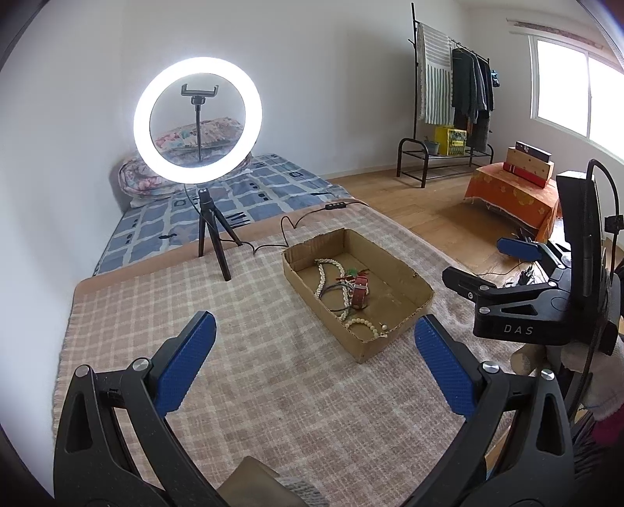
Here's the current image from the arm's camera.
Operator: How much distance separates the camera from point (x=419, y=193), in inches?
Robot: Its depth is about 68.4 in.
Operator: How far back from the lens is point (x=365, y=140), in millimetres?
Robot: Somewhere near 2021 mm.
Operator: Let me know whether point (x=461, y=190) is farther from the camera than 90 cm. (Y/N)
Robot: Y
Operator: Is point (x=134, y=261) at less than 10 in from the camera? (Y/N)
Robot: N
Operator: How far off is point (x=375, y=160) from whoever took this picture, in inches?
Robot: Close to 85.8 in.
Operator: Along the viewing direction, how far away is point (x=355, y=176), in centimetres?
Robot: Looks like 212.8 cm.
